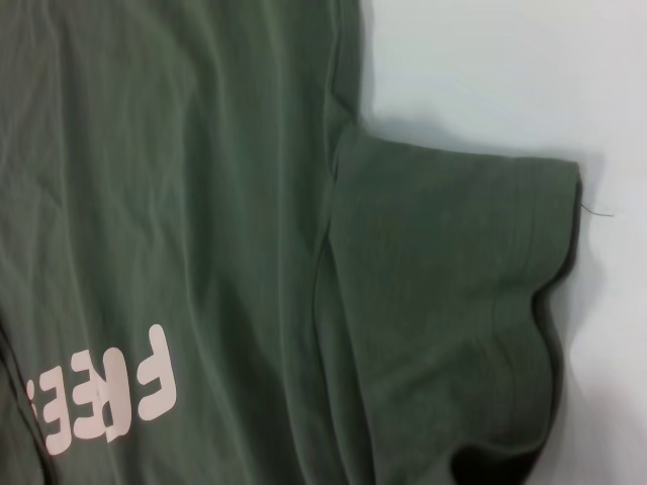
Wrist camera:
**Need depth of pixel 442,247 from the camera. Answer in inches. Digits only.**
8.9

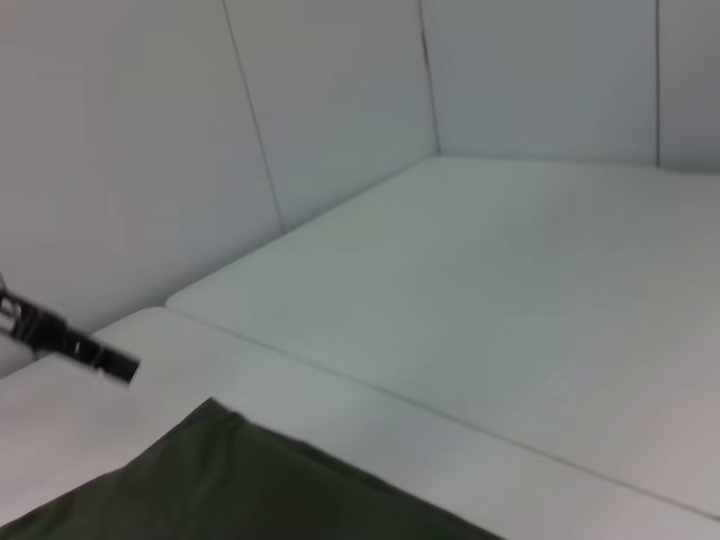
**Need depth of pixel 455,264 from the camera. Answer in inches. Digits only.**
32.3

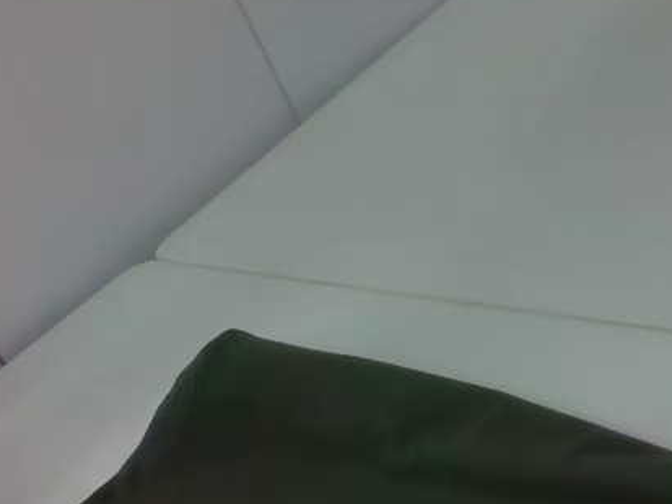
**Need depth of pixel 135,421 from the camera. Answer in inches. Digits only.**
26.7

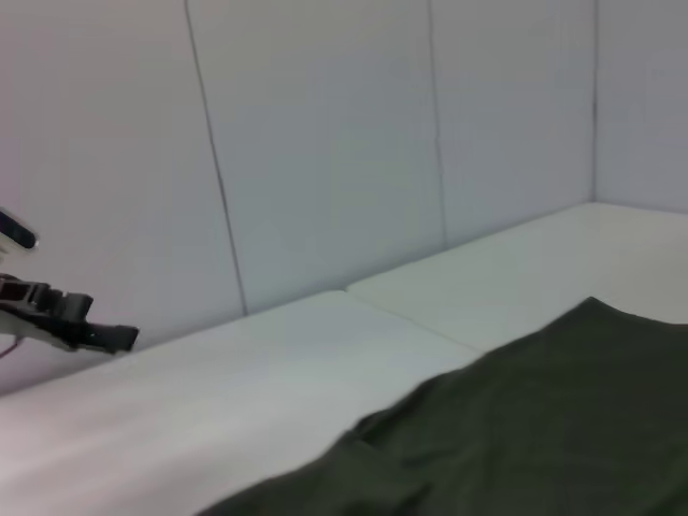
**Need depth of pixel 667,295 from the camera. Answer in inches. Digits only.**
33.1

